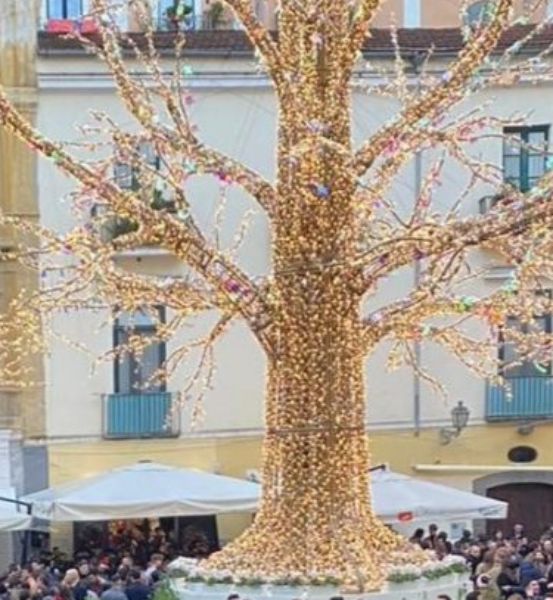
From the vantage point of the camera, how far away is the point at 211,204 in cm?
2648

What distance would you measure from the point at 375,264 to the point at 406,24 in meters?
16.3

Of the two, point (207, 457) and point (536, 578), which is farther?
point (207, 457)

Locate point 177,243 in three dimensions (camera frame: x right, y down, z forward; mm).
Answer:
(-1056, -596, 16549)

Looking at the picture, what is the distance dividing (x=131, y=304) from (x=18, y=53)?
970 cm

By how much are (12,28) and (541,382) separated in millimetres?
11013

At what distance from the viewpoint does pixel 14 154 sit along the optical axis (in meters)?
26.1

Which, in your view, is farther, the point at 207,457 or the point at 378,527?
the point at 207,457

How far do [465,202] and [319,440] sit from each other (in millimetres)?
11559

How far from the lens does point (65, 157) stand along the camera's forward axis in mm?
16441

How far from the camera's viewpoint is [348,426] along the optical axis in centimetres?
1683

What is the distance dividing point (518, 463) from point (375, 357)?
3175 millimetres

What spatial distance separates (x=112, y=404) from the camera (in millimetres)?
26476

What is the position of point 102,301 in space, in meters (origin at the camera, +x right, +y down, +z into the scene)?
(-2.68, 0.02, 23.76)

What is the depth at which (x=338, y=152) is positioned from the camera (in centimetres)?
1656

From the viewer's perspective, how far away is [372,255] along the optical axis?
16508 mm

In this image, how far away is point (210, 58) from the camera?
26.7 meters

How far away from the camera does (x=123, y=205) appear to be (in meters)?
16.4

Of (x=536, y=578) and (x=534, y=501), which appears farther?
(x=534, y=501)

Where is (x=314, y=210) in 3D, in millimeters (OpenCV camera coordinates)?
(409, -959, 16683)

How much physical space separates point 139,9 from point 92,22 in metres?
1.16
